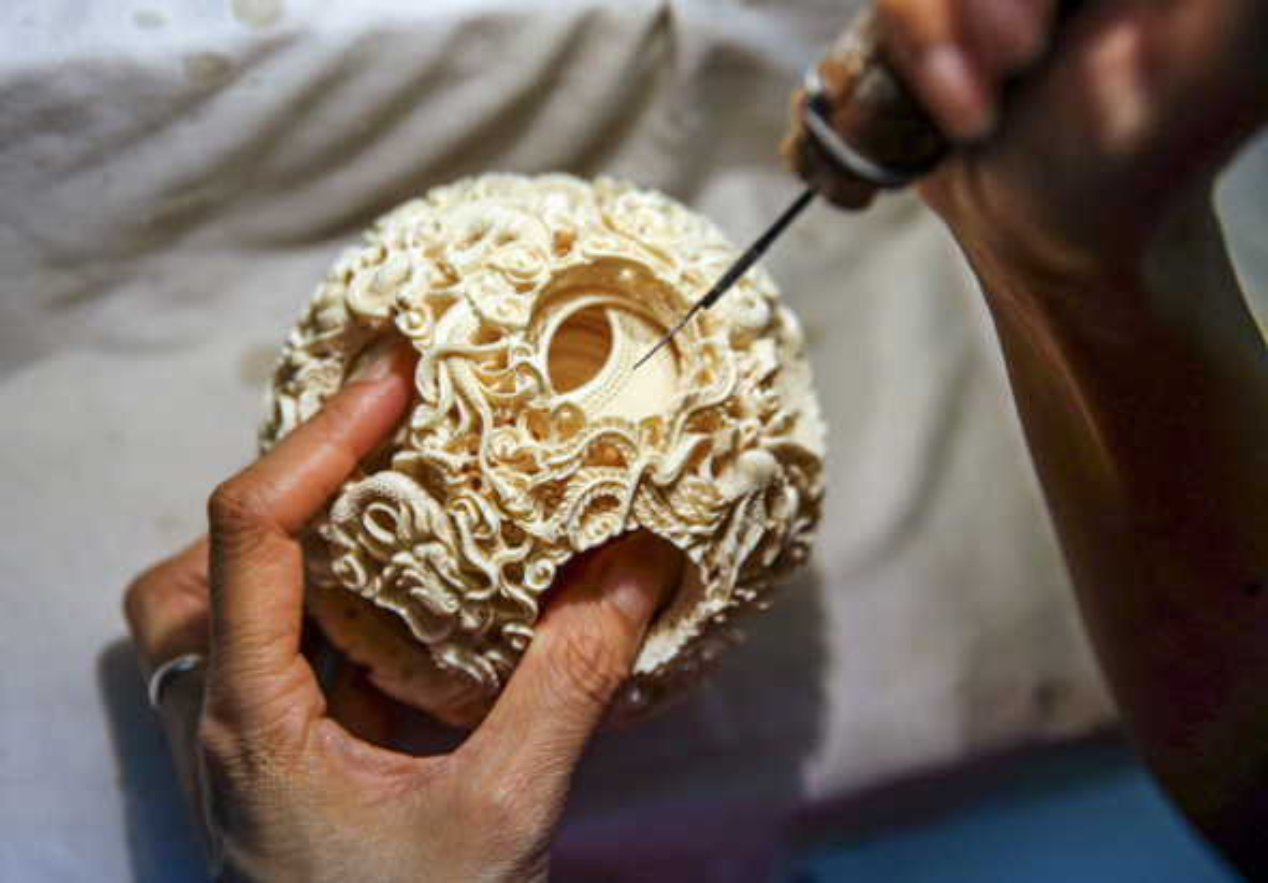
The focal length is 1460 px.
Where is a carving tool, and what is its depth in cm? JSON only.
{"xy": [736, 269], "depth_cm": 27.4}
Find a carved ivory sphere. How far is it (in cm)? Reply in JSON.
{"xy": [549, 432], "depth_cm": 28.8}
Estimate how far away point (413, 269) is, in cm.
30.2
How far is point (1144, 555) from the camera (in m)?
0.320
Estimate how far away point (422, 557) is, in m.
0.286
